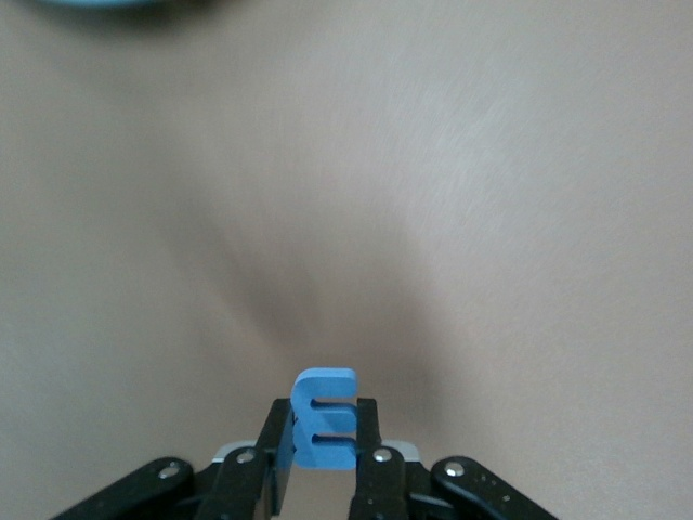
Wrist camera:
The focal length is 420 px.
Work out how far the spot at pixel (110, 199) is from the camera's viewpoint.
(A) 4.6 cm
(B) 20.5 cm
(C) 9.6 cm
(B) 20.5 cm
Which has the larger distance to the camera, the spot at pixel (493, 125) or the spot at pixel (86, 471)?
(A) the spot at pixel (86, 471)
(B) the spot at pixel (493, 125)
(A) the spot at pixel (86, 471)
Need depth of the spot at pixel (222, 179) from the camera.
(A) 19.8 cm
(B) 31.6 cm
(A) 19.8 cm
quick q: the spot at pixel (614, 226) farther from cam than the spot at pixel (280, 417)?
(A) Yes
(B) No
(A) Yes
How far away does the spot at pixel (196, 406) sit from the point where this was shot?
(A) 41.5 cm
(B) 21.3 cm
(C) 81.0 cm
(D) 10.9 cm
(B) 21.3 cm
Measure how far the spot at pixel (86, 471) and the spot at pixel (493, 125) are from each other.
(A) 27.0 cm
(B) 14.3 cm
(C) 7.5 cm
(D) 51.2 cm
(A) 27.0 cm
